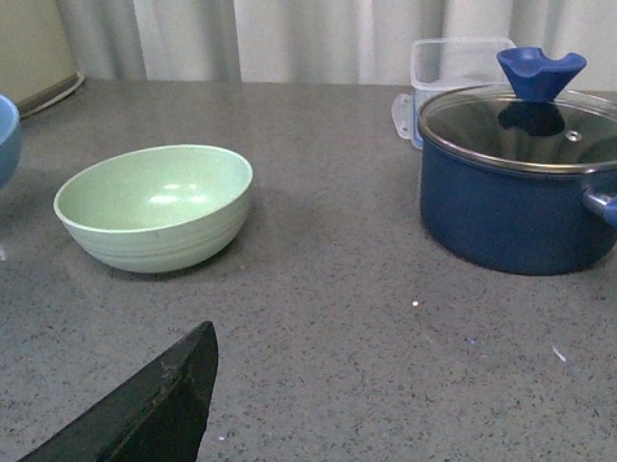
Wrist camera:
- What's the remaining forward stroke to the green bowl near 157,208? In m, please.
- 0.30 metres more.
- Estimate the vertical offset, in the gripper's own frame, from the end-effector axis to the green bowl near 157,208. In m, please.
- Go 0.14 metres down.
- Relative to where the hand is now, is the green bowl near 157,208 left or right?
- My answer: left.
